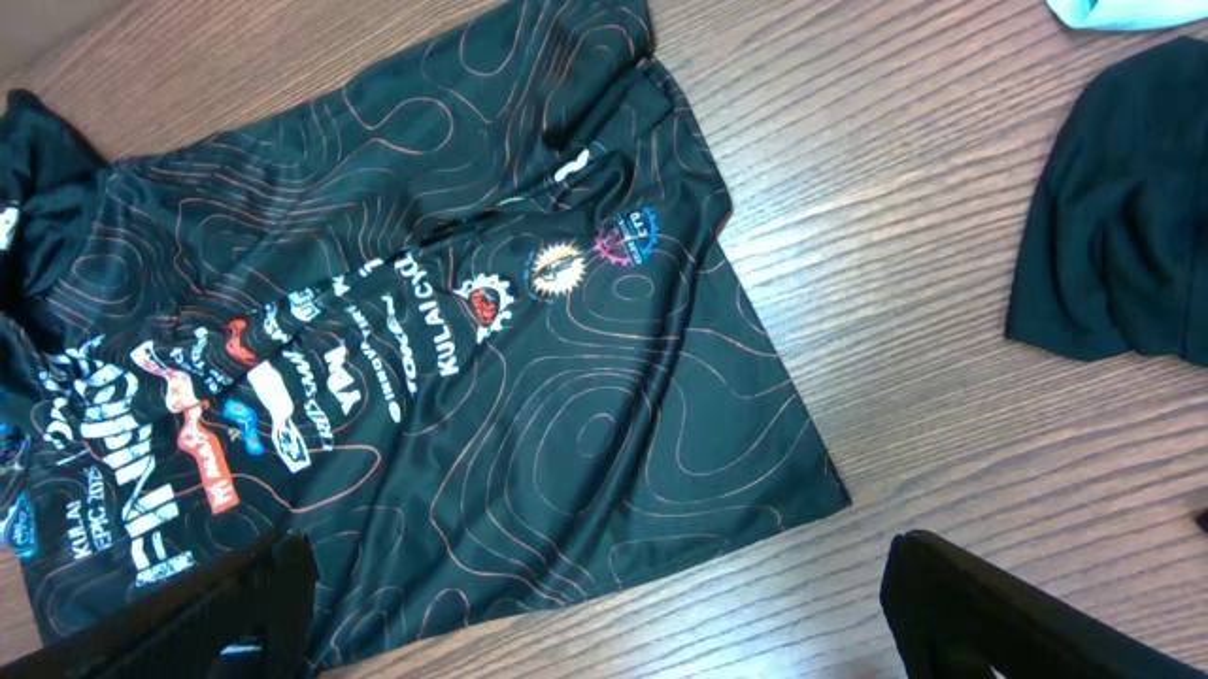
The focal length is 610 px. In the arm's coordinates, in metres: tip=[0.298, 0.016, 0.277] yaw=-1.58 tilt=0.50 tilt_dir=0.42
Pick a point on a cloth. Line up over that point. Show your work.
Cloth: pixel (384, 336)
Spot straight below the gripper: (703, 405)
Gap right in the picture ≈ -0.219 m
Gap up in the picture ≈ 0.042 m
Picture right, in the arm's axes = (cos(yaw), sin(yaw)) = (cos(-1.58), sin(-1.58)) = (-0.009, -1.000)
Picture up, in the arm's axes = (-sin(yaw), cos(yaw)) = (1.000, -0.009)
Move = gap right × picture right + gap up × picture up = -0.219 × (-0.009, -1.000) + 0.042 × (1.000, -0.009) = (0.044, 0.219) m
Target = tip + move = (0.298, 0.016) + (0.044, 0.219) = (0.342, 0.235) m
Distance to move = √(0.044² + 0.219²) = 0.223 m
Lined up already (within 0.02 m)? 0.223 ≥ 0.02, so no
